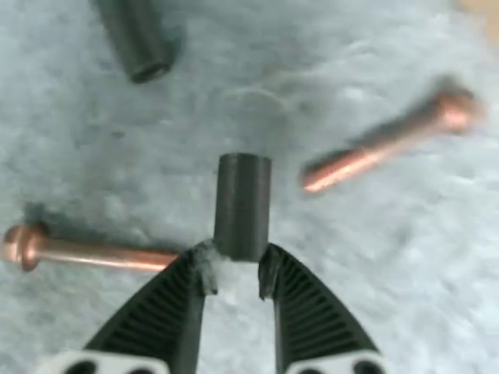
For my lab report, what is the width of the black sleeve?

1.7 cm.

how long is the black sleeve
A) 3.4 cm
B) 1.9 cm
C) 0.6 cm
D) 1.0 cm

A)

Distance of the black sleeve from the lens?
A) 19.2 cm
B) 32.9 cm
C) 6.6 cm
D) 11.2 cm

D)

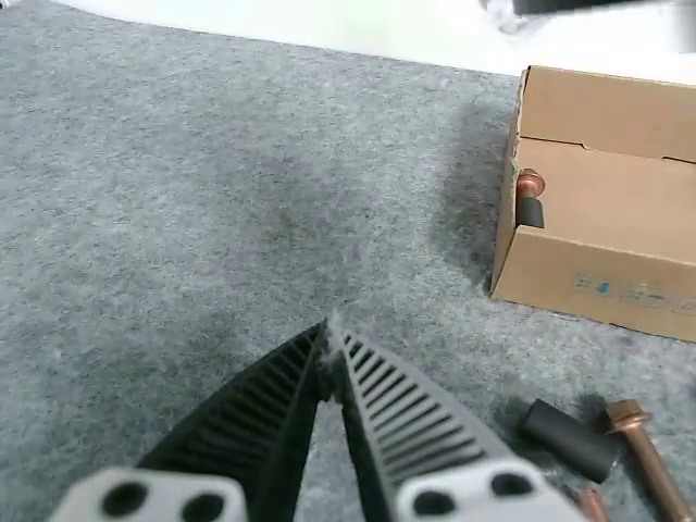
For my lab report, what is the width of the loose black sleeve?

1.7 cm.

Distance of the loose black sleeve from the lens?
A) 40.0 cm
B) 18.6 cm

B)

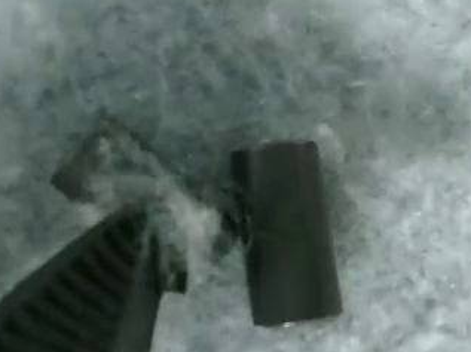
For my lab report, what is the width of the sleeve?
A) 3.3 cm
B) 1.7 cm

B)

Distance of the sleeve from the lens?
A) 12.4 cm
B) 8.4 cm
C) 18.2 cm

A)

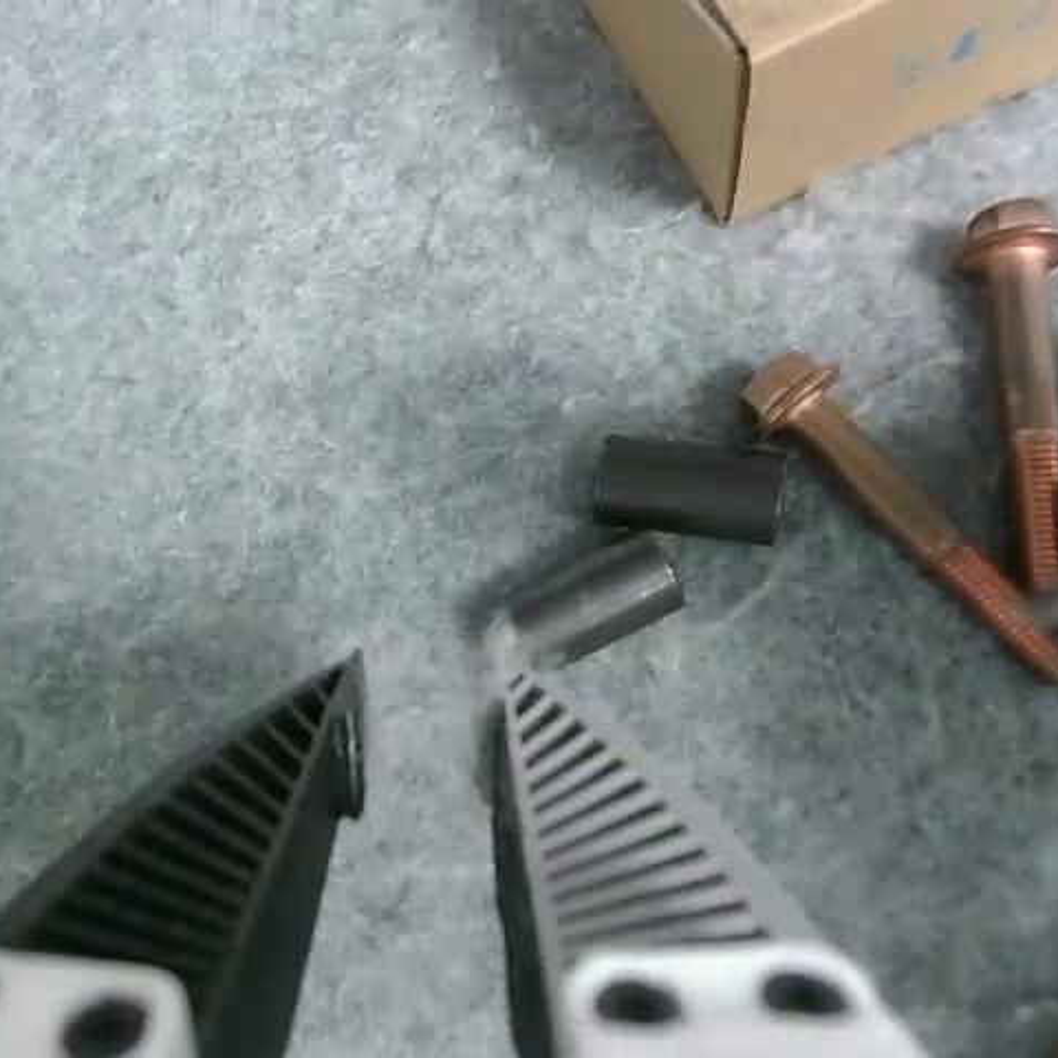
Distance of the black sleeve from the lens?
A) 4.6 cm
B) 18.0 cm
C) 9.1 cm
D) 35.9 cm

B)

